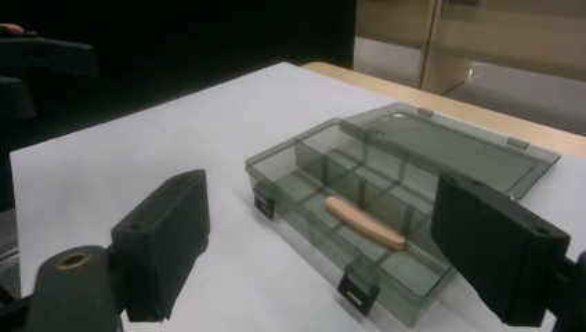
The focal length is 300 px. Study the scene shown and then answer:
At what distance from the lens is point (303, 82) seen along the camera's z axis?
21.65 inches

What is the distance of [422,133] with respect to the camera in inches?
14.85

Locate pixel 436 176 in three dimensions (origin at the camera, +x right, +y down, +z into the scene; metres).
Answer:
(0.135, 0.009, 0.279)

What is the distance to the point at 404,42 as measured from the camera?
1.623m

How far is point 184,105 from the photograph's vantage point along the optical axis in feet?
1.669

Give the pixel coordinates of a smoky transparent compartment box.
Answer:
(290, 181)

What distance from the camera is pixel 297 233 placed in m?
0.270

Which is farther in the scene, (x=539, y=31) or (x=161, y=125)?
(x=539, y=31)

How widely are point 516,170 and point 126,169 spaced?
17.39 inches

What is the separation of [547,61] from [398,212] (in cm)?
119.4

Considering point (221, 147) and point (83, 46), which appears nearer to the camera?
point (83, 46)

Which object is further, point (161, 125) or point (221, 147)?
point (161, 125)

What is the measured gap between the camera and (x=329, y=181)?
30.7 centimetres

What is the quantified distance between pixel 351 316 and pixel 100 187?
309mm

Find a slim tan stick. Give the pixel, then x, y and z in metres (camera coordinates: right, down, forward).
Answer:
(364, 222), at (0.063, 0.048, 0.260)

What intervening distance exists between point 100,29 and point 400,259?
29.43 inches

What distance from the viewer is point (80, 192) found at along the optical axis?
0.341 meters

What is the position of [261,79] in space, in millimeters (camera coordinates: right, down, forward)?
(-57, -167, 574)

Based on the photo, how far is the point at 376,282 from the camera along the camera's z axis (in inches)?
7.51
